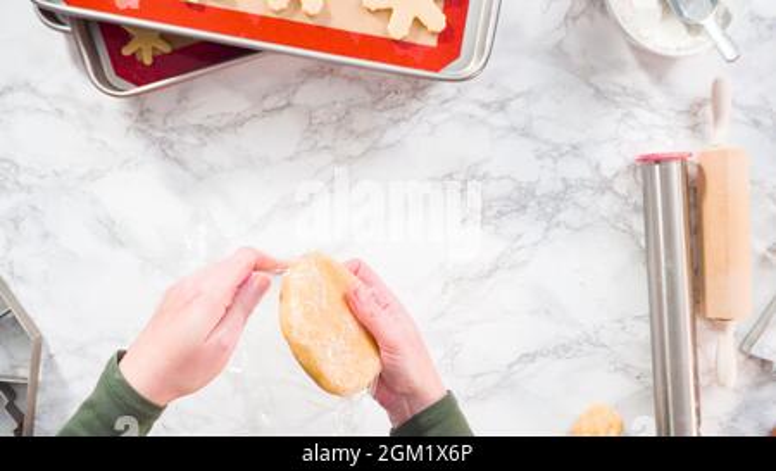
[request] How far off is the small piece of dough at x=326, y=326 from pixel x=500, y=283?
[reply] From pixel x=500, y=283 to the small piece of dough at x=326, y=326 it is 18.5 centimetres.
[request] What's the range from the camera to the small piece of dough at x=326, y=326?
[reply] The camera sees the small piece of dough at x=326, y=326 at a depth of 102.9 centimetres.
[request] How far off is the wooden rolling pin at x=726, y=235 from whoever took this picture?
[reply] The depth of the wooden rolling pin at x=726, y=235 is 105.6 centimetres.
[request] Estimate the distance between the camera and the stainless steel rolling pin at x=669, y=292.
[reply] The stainless steel rolling pin at x=669, y=292 sits 106.9 centimetres from the camera.
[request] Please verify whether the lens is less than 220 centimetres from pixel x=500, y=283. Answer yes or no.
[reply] yes
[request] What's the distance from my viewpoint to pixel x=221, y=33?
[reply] The distance between the lens and pixel x=221, y=33 is 101.5 centimetres.
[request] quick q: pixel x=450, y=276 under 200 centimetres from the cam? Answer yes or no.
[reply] yes
